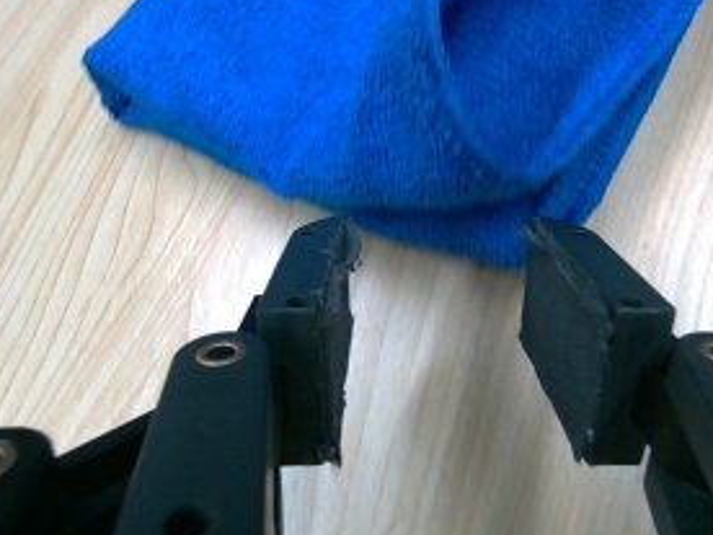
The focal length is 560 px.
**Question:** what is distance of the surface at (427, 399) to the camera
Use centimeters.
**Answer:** 12.2 cm.

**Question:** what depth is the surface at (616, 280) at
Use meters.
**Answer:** 0.078 m.

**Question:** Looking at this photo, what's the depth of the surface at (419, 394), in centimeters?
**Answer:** 12.3 cm.

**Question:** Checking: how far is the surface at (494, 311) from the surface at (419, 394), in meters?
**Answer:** 0.025 m.

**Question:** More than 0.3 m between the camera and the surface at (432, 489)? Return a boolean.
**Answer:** False

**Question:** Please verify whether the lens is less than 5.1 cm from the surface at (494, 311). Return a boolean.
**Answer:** False

